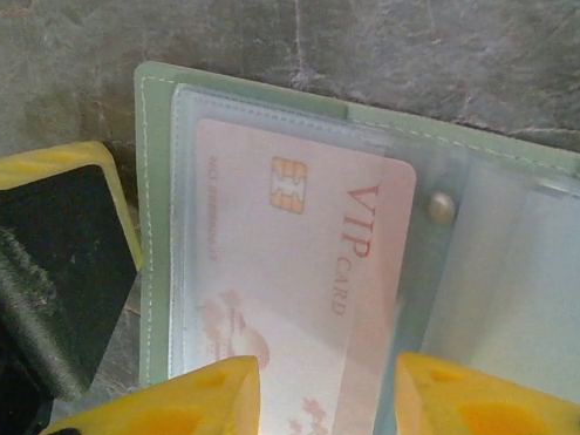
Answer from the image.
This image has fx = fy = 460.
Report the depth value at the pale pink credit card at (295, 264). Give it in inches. It's 4.4 inches away.
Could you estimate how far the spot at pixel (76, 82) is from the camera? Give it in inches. Somewhere near 5.8 inches.
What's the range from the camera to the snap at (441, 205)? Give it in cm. The snap at (441, 205) sits about 9.0 centimeters away.
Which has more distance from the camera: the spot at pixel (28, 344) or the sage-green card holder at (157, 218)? The sage-green card holder at (157, 218), I'd say.
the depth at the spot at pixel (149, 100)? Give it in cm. 12.8 centimeters or so.
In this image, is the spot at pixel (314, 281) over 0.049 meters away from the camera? yep
